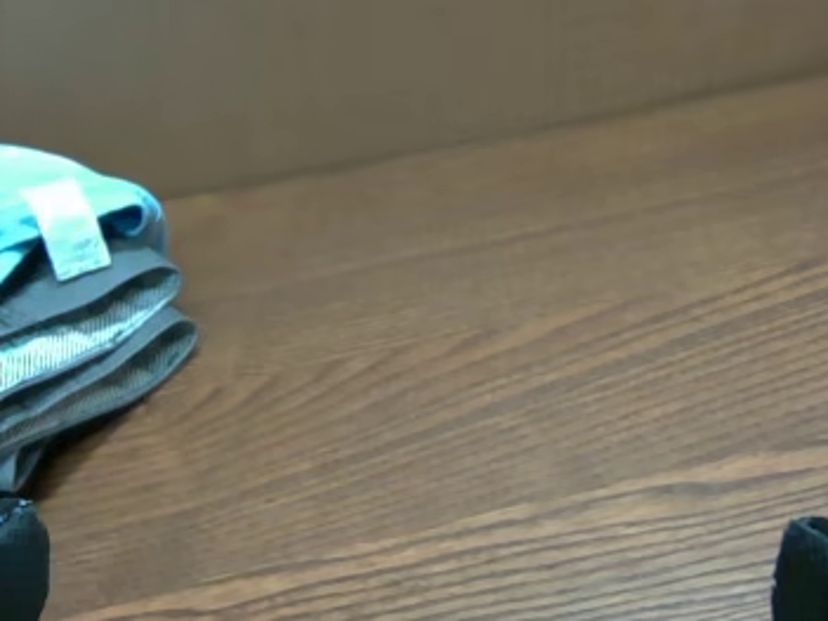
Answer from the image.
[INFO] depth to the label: 37 centimetres
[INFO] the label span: 5 centimetres
